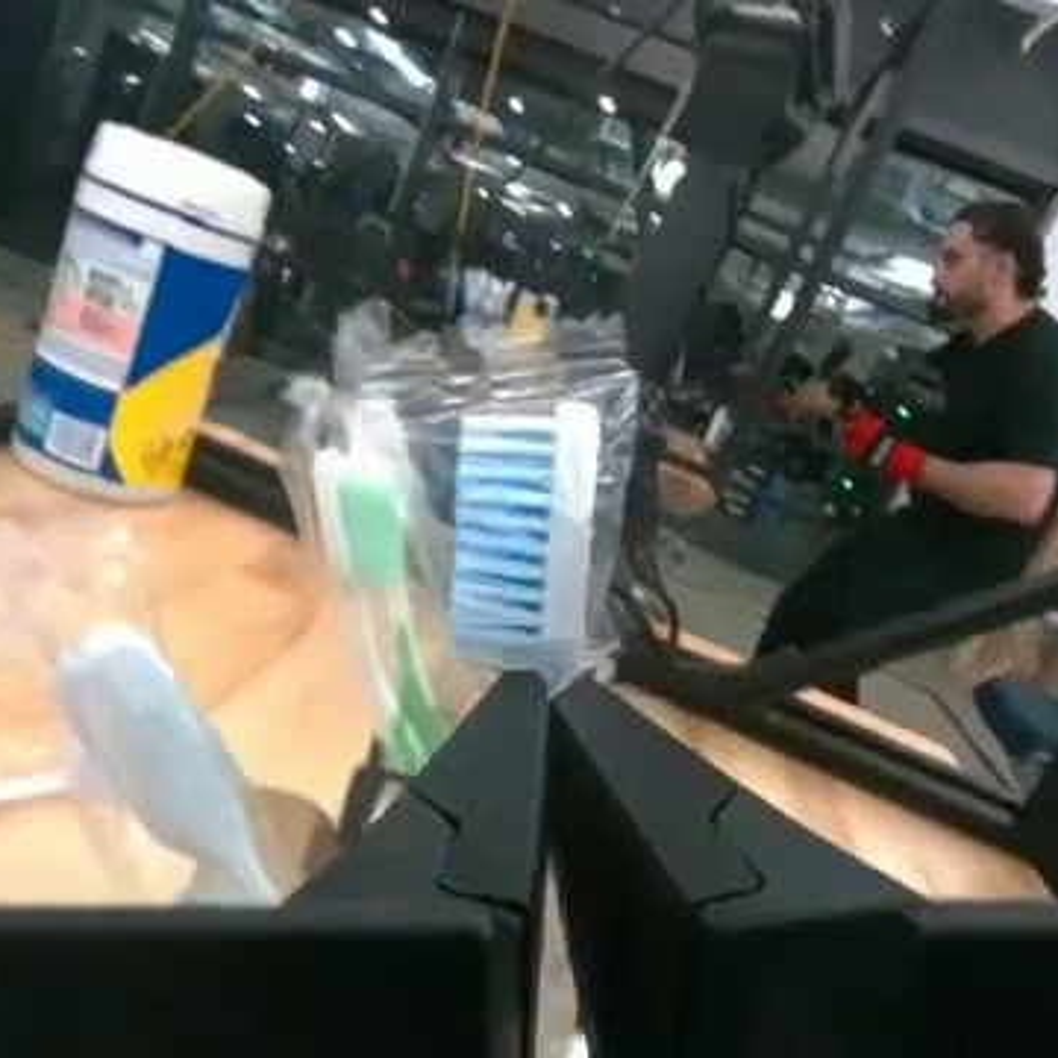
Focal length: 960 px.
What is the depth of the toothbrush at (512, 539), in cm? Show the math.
Physical size ≈ 1.7 cm
Opposite edges: (455, 537), (590, 544)
Apparent size = √((590 − 455)² + (544 − 537)²) = 135 px
Distance from the camera = focal length × physical size / apparent size = 960 × 1.7 / 135 = 12.1 cm
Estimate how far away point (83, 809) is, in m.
0.320
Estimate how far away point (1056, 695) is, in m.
2.590
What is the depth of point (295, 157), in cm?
463.1
